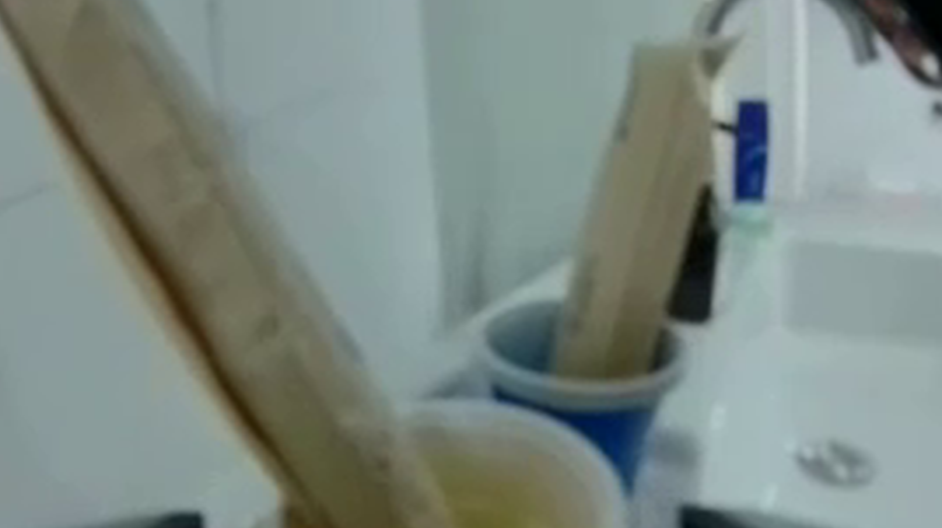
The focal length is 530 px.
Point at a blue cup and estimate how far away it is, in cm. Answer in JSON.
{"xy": [611, 417], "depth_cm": 16.1}
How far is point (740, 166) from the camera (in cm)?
71.0
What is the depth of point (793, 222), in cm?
65.0
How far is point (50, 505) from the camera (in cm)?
12.2
